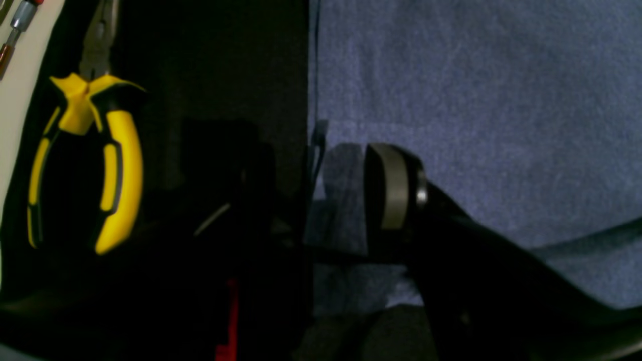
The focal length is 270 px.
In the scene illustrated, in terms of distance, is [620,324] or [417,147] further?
[417,147]

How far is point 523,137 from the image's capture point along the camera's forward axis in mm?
143

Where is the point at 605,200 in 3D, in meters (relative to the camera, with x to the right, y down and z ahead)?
(0.144, 0.009, 0.138)

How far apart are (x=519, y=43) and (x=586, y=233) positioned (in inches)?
4.15

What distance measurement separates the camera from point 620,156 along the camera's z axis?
0.461ft

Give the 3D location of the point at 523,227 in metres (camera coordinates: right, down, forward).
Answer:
(0.101, 0.023, 0.139)

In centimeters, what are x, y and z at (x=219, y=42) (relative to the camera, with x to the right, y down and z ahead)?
(-6.1, -8.0, 15.5)

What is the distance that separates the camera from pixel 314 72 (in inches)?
5.98

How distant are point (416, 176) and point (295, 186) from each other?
7.8cm

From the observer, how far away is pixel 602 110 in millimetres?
143

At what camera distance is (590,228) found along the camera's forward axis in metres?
0.136

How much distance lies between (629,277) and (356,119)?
15.7 centimetres

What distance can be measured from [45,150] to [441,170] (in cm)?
20.3

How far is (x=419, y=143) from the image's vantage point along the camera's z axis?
14.5 centimetres

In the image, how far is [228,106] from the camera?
152 millimetres

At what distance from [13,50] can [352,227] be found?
0.218 metres

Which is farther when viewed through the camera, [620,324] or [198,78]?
[198,78]

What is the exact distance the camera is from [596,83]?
14.5 centimetres

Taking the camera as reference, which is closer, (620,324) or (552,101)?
(620,324)

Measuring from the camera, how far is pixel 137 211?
0.144 meters

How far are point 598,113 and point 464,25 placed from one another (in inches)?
3.36
